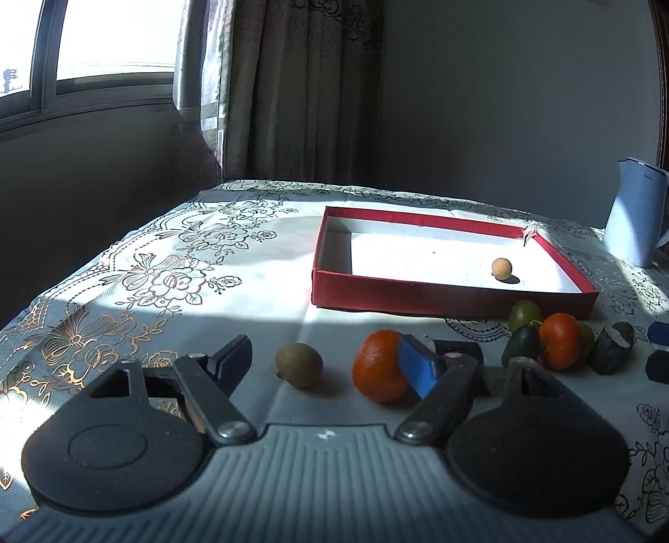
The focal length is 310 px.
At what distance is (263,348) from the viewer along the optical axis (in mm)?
213

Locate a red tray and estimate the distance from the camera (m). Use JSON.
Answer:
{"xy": [418, 294], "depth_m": 0.247}

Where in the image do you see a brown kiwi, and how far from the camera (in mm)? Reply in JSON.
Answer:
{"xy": [300, 364], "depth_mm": 175}

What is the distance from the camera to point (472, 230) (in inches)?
16.09

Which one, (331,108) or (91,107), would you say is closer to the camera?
(91,107)

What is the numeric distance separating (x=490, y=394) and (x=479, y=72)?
1.418 m

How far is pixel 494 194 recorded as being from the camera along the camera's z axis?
1.197 meters

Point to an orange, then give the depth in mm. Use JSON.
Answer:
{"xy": [378, 366], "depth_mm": 160}

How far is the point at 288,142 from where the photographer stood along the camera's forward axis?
2.715ft

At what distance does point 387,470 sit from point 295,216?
0.443 meters

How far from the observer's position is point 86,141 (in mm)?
521

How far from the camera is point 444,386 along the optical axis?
0.080m

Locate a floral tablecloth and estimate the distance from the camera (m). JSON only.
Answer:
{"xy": [175, 275], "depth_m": 0.287}

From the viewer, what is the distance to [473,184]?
4.009ft

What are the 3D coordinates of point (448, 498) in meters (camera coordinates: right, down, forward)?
(0.020, 0.038, 0.037)

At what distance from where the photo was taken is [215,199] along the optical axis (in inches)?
21.18

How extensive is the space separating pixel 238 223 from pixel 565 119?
1369 millimetres

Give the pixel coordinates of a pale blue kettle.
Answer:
(635, 210)

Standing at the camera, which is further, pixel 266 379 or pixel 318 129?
pixel 318 129

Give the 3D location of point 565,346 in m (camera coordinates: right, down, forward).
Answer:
(0.181, 0.062, 0.178)

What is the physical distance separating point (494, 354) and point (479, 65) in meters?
1.326

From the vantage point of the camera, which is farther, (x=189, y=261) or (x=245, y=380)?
(x=189, y=261)
